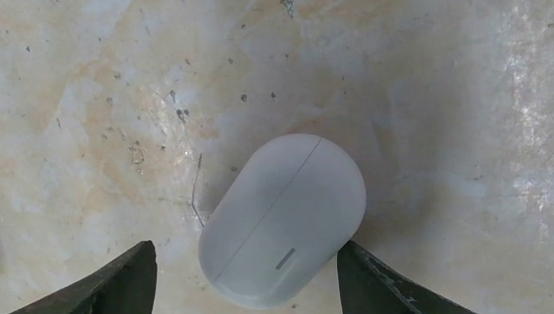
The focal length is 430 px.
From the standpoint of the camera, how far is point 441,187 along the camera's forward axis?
0.445 feet

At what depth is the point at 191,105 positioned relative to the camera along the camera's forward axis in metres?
0.150

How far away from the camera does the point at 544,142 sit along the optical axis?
0.124 m

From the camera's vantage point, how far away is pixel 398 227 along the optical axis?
14.3 centimetres

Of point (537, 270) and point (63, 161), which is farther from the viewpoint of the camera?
point (63, 161)

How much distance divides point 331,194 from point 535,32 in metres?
0.068

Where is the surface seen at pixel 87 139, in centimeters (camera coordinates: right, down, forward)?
(-7.5, -0.7, 16.6)

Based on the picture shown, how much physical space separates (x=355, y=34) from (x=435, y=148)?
0.042 meters

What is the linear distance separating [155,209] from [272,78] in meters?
0.072

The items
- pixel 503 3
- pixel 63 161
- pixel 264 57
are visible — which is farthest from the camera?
pixel 63 161

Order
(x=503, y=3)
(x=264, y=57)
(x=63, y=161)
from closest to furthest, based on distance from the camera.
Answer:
1. (x=503, y=3)
2. (x=264, y=57)
3. (x=63, y=161)

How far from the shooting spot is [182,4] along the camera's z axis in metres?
0.140

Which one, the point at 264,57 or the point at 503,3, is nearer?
the point at 503,3

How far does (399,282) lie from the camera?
104mm

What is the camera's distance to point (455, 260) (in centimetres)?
14.1

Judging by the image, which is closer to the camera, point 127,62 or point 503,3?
point 503,3

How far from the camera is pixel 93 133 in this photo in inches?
6.47

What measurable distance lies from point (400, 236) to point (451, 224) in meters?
0.017

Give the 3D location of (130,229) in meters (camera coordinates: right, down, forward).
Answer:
(-0.061, 0.030, 0.174)

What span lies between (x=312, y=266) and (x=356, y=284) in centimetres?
1.7

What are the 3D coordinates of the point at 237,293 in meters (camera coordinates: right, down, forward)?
(-0.014, 0.046, 0.141)

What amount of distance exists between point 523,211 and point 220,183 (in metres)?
0.099

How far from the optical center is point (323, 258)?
13.4cm
